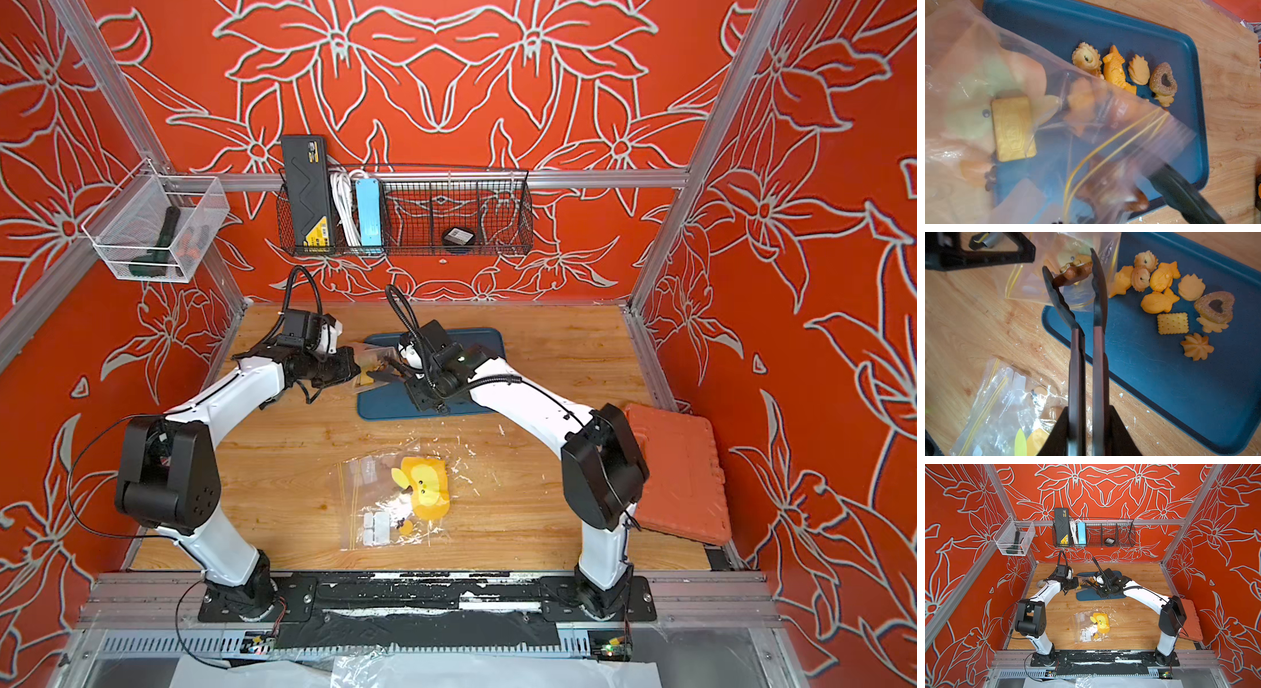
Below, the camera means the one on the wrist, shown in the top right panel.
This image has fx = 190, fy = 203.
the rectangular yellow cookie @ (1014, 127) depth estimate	7.4 inches.
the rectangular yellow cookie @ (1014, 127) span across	1.5 inches.
